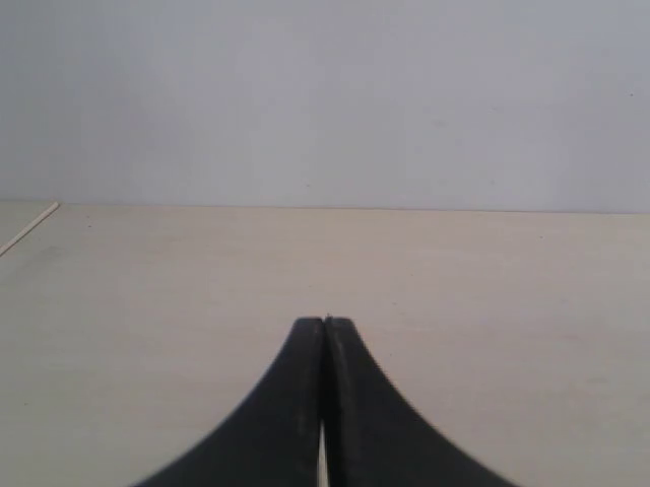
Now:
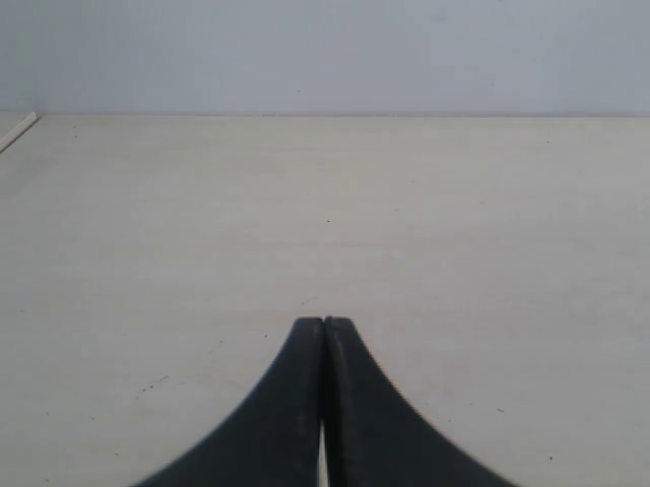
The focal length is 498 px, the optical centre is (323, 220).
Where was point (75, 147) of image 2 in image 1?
[94, 237]
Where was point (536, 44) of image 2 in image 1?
[532, 148]
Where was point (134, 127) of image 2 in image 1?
[151, 218]
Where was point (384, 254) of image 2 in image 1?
[390, 351]
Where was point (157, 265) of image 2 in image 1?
[167, 359]
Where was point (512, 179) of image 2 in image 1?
[515, 276]
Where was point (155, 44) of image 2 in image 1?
[177, 143]
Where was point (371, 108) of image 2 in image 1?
[377, 202]
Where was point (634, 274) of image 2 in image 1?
[639, 378]
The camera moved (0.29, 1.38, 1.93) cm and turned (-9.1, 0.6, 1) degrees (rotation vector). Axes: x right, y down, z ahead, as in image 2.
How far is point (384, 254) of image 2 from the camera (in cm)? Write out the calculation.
In image 1: (390, 351)
Lens distortion: small
Corrected for the turn = (390, 351) rotated by (9.1, -0.6, -1) degrees = (384, 268)
Parallax in y = 268 - 254 = 14 px
Pixels from centre = 268 - 220 = 48 px
Depth = (focal length × move down - pixels from centre × move ahead) / parallax = (498 × 1.38 - 48 × 1.93) / 14 = (687.24 - 92.64) / 14 = 594.6 / 14 = 42.5 cm
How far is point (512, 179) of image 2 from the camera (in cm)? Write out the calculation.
In image 1: (515, 276)
Lens distortion: small
Corrected for the turn = (515, 276) rotated by (9.1, -0.6, -1) degrees = (508, 193)
Parallax in y = 193 - 179 = 14 px
Pixels from centre = 193 - 220 = -27 px
Depth = (focal length × move down - pixels from centre × move ahead) / parallax = (498 × 1.38 - (-27) × 1.93) / 14 = (687.24 - (-52.11)) / 14 = 739.35 / 14 = 52.8 cm
